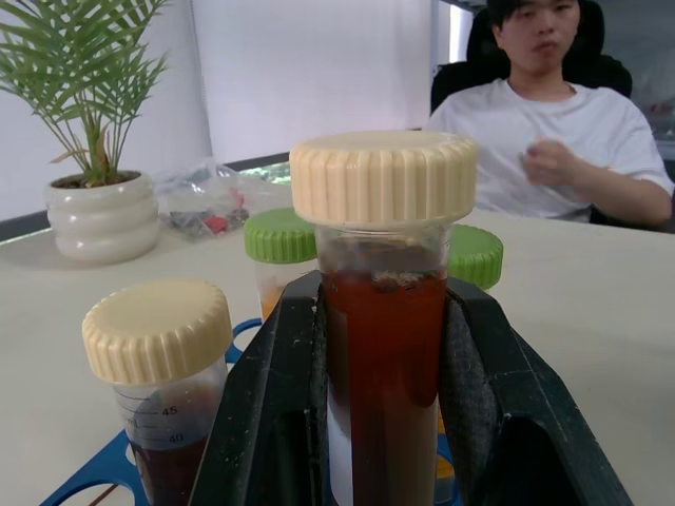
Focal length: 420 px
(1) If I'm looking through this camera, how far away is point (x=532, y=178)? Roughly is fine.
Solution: 80 centimetres.
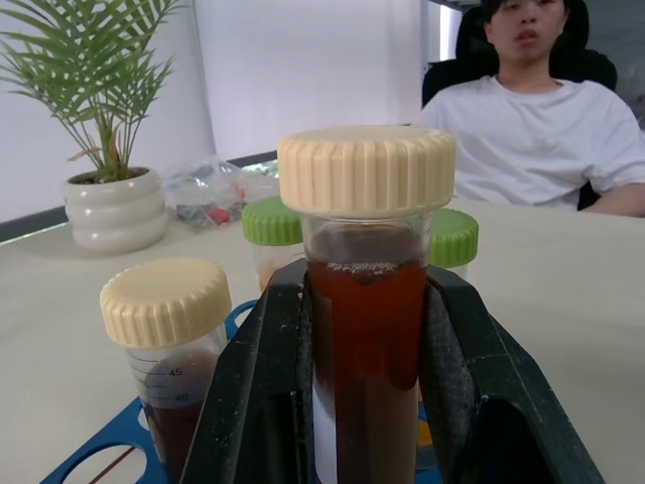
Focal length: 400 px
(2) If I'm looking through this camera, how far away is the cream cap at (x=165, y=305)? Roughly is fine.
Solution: 10 centimetres.
